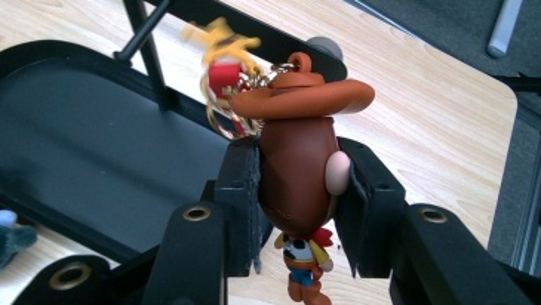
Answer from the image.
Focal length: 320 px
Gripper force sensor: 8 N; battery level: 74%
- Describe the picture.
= A black gripper holds a brown figure with a wide-brimmed hat above a light table, with a small cowboy figure below it, a red and yellow trinket behind it and a black tray to the left.
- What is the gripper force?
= The gripper force is 8 N.
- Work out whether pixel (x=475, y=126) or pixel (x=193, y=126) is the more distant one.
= pixel (x=475, y=126)
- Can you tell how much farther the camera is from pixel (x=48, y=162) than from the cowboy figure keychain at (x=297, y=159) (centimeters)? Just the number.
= 20.4
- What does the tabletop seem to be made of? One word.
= Wood
